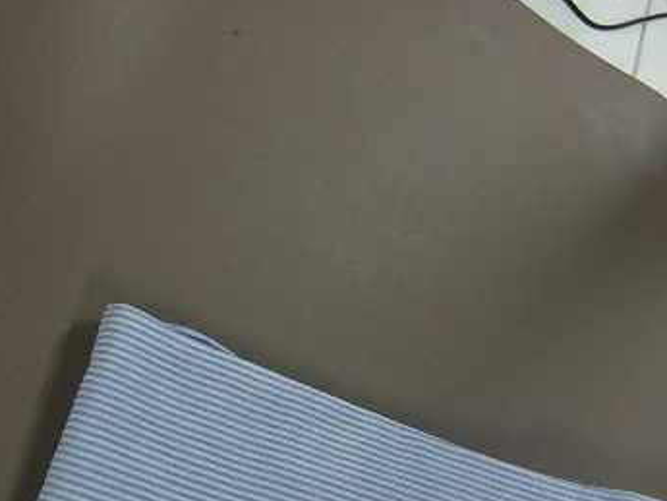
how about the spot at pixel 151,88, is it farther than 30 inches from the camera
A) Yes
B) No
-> B
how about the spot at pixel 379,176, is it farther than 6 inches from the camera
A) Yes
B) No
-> A
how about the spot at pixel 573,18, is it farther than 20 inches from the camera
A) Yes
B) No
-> A
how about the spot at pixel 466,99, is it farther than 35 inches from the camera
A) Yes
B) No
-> B
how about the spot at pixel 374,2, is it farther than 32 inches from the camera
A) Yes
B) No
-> B
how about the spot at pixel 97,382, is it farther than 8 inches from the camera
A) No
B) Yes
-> B
